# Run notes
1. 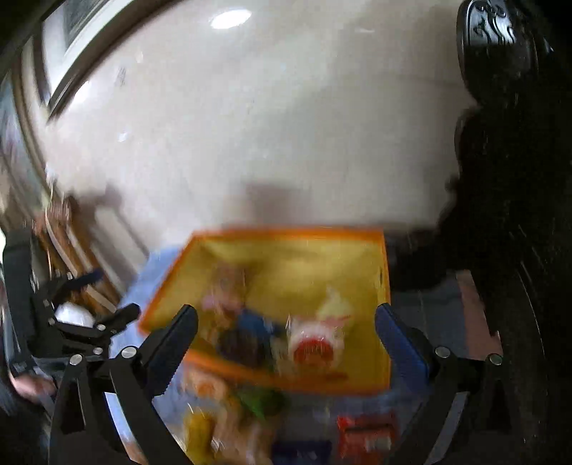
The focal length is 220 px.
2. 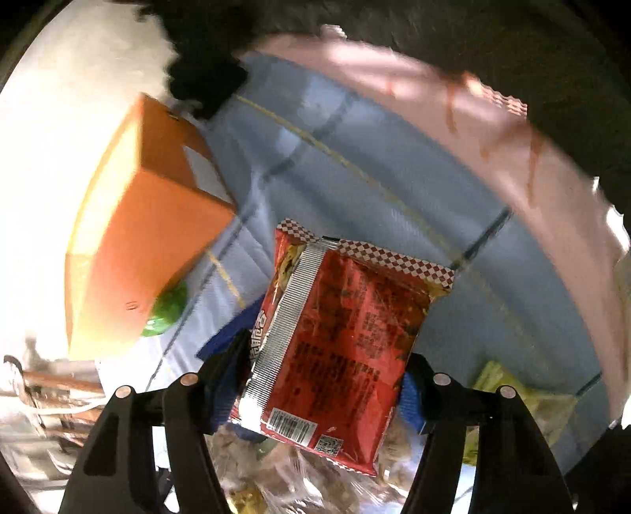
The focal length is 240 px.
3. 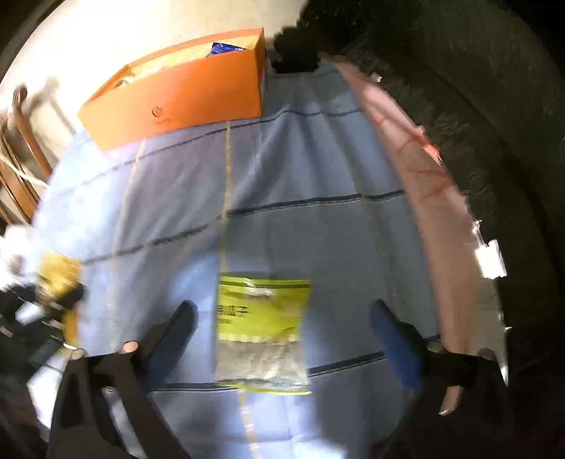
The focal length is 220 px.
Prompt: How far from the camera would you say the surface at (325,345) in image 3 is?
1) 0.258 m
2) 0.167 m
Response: 2

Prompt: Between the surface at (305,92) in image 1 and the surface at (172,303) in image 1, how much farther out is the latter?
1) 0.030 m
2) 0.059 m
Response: 2

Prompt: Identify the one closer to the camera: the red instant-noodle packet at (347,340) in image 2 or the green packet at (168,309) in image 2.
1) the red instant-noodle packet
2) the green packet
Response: 1

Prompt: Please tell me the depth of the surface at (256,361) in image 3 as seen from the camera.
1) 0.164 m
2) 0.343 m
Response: 1

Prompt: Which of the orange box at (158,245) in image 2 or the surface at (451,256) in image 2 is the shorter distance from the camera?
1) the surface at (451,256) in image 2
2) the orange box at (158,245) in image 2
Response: 1

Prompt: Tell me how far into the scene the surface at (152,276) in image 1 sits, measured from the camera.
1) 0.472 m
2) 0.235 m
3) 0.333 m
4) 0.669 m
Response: 1

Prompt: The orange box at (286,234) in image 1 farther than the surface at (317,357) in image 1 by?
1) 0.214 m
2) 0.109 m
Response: 2

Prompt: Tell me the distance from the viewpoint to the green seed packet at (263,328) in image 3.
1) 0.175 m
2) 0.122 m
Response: 1

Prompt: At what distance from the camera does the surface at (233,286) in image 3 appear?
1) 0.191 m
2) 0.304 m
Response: 1

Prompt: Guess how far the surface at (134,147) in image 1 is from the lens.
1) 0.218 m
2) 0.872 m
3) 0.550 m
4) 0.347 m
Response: 4

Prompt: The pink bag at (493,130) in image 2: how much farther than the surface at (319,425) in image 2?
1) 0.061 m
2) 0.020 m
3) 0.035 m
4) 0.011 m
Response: 1

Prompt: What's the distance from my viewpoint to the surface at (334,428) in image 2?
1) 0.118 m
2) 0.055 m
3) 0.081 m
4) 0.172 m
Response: 3

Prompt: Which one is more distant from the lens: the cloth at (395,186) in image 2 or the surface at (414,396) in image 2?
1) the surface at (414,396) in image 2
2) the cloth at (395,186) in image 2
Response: 2

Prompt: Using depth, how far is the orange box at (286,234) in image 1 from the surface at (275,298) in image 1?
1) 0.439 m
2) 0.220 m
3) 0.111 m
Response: 3

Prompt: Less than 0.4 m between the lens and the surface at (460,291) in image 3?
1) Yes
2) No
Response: 1

